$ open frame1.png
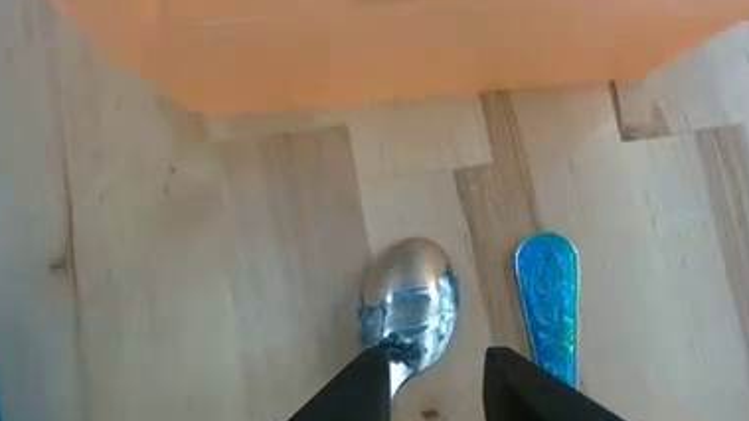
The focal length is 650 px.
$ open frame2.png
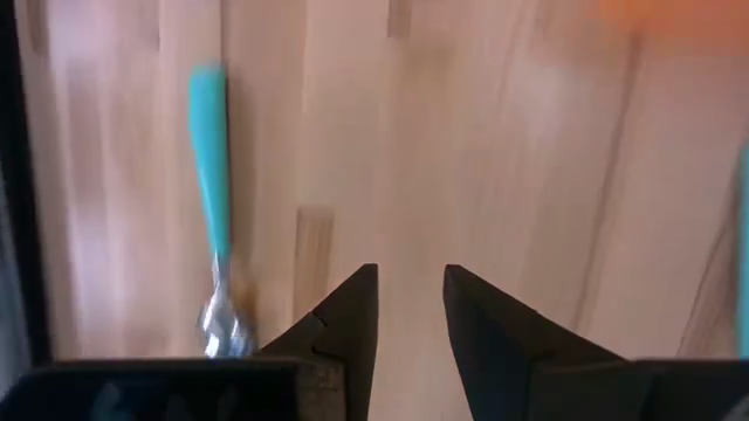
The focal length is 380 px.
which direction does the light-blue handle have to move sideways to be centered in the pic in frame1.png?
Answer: Left
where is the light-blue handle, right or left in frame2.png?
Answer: Left
